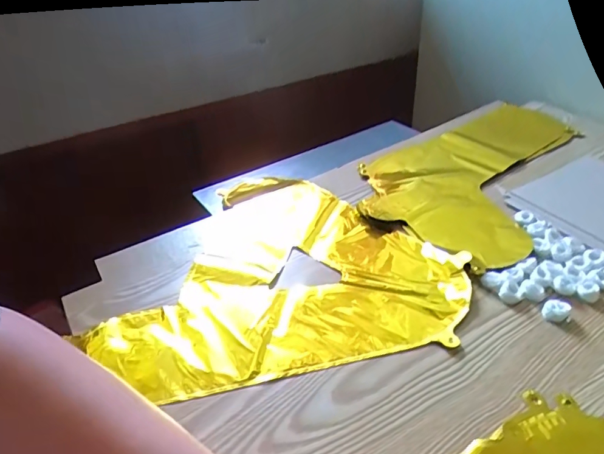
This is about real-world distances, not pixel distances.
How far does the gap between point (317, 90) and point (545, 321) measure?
887mm

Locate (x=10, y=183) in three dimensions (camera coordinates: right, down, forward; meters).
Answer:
(-0.479, -0.071, 0.723)

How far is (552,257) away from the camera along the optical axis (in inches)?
18.59

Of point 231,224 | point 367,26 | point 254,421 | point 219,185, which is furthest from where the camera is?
point 367,26

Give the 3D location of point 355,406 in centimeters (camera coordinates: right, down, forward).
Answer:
(4.2, 14.1, 34.7)

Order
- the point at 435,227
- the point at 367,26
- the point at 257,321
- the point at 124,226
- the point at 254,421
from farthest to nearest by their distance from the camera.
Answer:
the point at 367,26 > the point at 124,226 > the point at 435,227 > the point at 257,321 > the point at 254,421

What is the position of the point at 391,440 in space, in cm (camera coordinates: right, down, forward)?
(6.6, 15.7, 32.6)

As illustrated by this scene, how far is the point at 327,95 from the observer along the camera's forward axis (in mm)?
1168

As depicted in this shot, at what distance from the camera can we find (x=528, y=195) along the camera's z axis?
58.2 centimetres

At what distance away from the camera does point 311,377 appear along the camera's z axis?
0.371m

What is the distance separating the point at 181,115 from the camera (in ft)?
3.477

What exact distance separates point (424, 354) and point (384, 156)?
367 mm

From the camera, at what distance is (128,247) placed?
0.518 meters

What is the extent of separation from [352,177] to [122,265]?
0.359 m

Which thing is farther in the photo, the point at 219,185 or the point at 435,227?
the point at 219,185

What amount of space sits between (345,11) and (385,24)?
27.1cm

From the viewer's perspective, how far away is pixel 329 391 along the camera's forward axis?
0.359 meters

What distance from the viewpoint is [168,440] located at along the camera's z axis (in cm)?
25.7

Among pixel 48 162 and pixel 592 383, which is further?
pixel 48 162

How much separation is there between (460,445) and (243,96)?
2.862 feet

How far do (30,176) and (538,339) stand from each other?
2.541ft

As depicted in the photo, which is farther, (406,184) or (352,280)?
(406,184)

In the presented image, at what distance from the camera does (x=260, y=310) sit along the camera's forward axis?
433 millimetres
